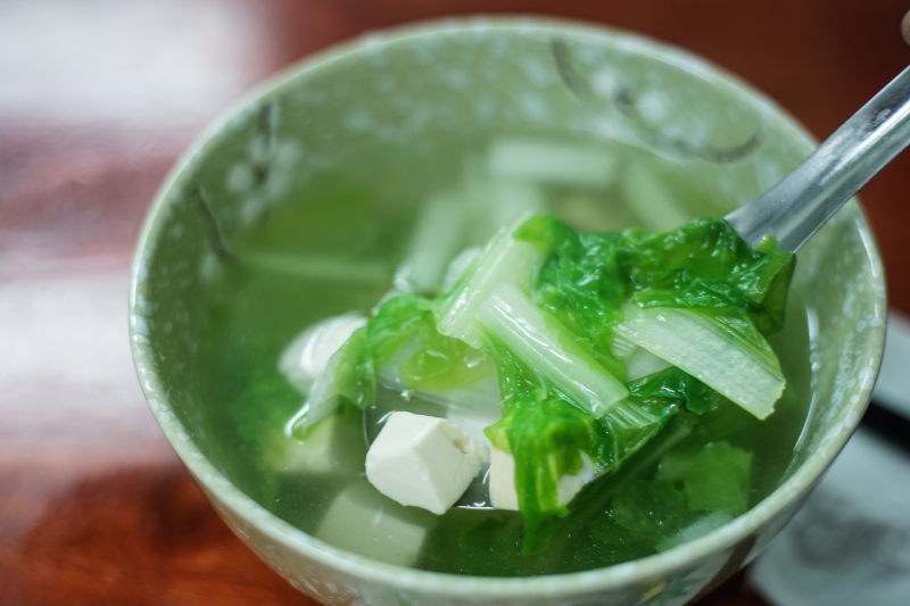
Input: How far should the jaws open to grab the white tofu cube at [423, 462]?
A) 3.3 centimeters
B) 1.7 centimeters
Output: B
